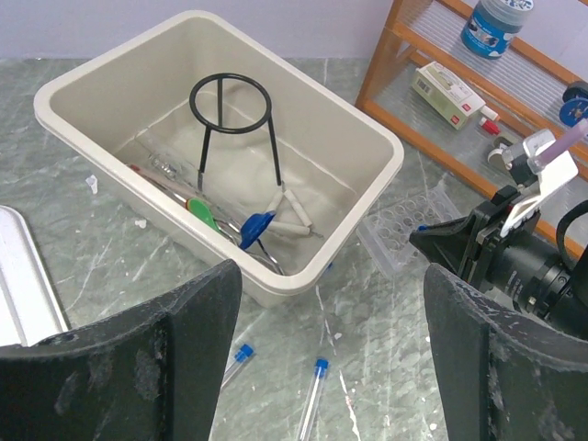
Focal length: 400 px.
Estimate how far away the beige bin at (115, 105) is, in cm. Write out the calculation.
Physical size ≈ 29.3 cm
Edges: (105, 53), (349, 235)
Apparent size = √((349 − 105)² + (235 − 53)²) = 304 px
Distance from the camera = focal length × physical size / apparent size = 400 × 29.3 / 304 = 38.6 cm
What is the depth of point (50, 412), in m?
0.056
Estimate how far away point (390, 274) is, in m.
0.504
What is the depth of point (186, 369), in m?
0.099
